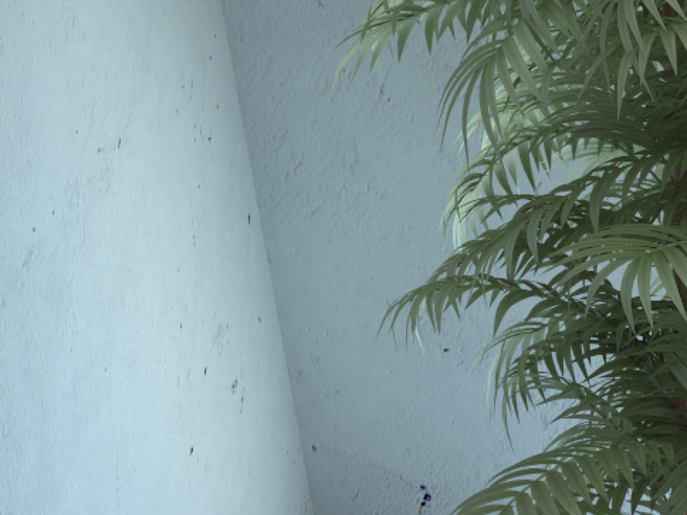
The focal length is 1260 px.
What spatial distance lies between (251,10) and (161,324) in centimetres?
67

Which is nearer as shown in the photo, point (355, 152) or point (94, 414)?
point (94, 414)

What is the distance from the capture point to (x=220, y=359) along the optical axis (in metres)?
2.71

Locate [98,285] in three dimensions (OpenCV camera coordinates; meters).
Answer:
(-0.42, 0.05, 2.15)

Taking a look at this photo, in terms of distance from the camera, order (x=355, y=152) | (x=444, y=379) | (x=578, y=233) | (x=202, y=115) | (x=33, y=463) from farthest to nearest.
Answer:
(x=444, y=379) > (x=355, y=152) > (x=202, y=115) > (x=33, y=463) > (x=578, y=233)

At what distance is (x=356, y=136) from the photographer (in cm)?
265

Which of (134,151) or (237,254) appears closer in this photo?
(134,151)

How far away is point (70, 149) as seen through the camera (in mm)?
2020

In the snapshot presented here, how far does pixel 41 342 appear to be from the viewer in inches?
78.2

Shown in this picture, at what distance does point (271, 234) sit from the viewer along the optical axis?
2.88 m

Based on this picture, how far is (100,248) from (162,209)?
248 mm

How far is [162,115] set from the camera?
2.34m

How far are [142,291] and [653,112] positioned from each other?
3.75ft

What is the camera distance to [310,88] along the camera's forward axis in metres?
2.62

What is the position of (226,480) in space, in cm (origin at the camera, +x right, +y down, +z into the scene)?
(-26, 49, 279)

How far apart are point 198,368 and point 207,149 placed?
1.48ft

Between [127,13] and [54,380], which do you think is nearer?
[54,380]

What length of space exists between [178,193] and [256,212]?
1.40 feet

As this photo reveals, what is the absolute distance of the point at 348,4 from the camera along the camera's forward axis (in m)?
2.47

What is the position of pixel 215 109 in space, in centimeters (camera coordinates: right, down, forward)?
(-26, -30, 257)

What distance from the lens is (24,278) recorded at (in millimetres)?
1921

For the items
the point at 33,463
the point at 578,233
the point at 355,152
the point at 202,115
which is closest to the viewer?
the point at 578,233

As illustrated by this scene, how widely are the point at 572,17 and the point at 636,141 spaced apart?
0.25m
